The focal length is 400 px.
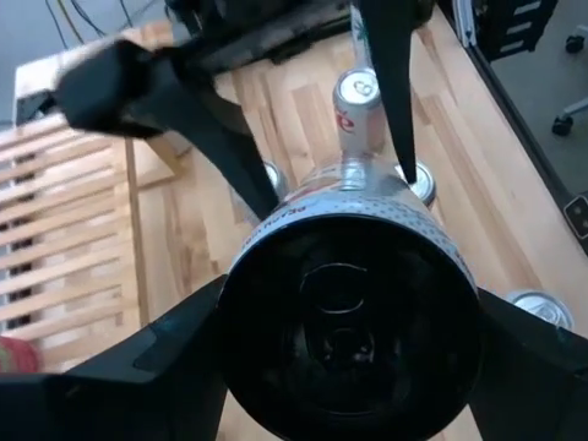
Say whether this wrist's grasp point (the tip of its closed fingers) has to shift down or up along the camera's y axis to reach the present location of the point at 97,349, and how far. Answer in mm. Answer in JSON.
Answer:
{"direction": "down", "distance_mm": 92}

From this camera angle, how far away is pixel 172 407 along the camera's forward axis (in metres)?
0.06

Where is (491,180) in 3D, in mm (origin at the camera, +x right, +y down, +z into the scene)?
(260, -52, 514)

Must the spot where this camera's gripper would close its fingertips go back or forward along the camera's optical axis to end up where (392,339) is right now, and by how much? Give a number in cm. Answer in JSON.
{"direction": "back", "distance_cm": 2.5}

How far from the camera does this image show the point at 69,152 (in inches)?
17.42

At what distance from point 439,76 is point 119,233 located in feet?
1.62

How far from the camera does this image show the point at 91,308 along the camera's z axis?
0.36 m

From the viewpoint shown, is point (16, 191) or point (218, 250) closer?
point (16, 191)

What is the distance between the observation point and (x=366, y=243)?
81 millimetres

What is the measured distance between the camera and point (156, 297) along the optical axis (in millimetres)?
538

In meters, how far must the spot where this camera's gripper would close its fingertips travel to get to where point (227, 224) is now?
0.47

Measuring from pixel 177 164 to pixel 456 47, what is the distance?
1.527ft

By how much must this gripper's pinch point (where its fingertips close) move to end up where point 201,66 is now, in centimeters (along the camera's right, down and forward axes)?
(-5.5, -9.0, 7.3)

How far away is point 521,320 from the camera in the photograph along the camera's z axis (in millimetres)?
76

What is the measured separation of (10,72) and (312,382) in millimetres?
2638

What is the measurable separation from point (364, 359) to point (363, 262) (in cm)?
2.2

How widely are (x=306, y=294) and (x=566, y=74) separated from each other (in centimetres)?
178.5

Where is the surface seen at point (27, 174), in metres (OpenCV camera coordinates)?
(-0.296, -0.051, 0.444)

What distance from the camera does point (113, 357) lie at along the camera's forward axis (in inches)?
2.50

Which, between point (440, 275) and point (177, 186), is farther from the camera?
point (177, 186)

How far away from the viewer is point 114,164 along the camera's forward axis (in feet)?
1.39

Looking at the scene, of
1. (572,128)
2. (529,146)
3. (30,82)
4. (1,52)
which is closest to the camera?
(529,146)

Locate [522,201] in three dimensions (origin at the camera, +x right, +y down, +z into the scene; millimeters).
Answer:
(291, -24, 496)

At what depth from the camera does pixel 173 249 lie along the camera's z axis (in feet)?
1.84

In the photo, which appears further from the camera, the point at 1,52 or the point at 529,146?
the point at 1,52

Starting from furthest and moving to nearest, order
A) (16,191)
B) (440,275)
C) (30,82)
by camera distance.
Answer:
(30,82), (16,191), (440,275)
